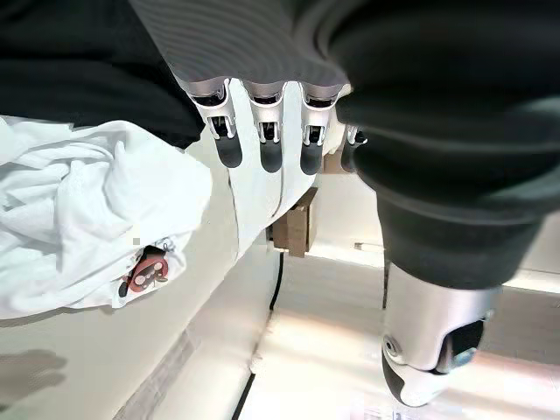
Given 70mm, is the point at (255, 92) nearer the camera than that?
no
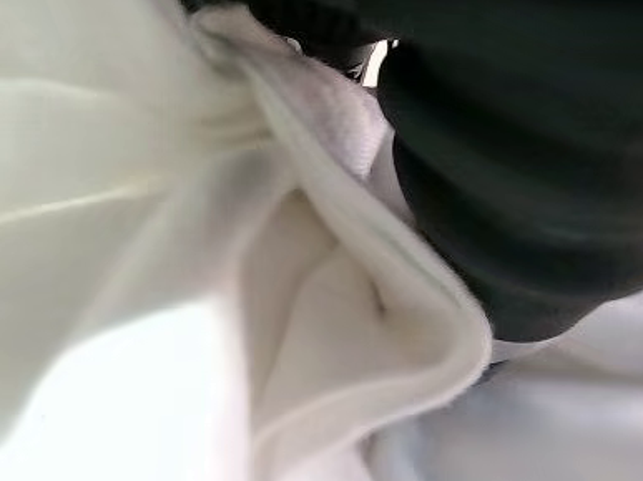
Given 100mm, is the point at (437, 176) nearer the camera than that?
yes
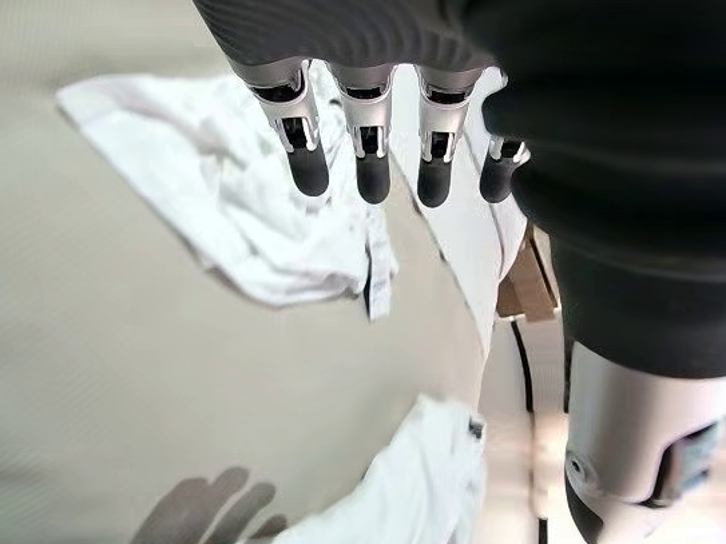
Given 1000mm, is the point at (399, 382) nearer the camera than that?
yes
